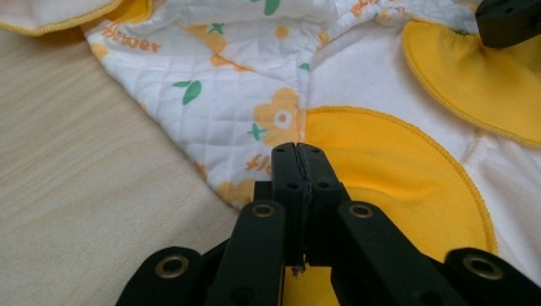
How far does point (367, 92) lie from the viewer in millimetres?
143

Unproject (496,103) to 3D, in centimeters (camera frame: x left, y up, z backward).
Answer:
(-11.3, 2.5, -13.9)

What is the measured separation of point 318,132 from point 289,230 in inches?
2.39

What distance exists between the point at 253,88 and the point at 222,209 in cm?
5.7

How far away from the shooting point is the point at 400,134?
128mm

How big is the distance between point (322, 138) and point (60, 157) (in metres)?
0.11

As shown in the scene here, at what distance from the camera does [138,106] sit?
0.13 m

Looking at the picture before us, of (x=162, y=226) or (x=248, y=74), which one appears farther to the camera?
(x=248, y=74)

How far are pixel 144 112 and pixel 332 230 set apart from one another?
0.10 metres

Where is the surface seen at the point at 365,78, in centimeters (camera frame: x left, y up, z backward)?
(-5.0, 3.9, -14.7)

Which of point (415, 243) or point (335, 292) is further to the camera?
point (415, 243)

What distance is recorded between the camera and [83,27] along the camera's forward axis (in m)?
0.15

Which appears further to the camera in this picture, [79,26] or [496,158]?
[79,26]

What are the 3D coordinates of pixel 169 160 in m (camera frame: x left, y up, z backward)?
(0.044, -0.003, -0.122)

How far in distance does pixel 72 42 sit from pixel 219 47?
77 millimetres

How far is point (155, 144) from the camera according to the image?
125 mm

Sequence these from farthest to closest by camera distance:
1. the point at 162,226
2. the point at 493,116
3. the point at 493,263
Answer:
the point at 493,116 > the point at 162,226 > the point at 493,263

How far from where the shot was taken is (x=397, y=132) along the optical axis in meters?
0.13

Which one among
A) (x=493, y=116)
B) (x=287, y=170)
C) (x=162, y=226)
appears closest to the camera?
(x=287, y=170)

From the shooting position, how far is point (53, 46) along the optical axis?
0.14 metres

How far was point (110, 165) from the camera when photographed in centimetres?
11.9

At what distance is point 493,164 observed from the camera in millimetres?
126

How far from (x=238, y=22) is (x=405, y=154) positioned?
0.10 m
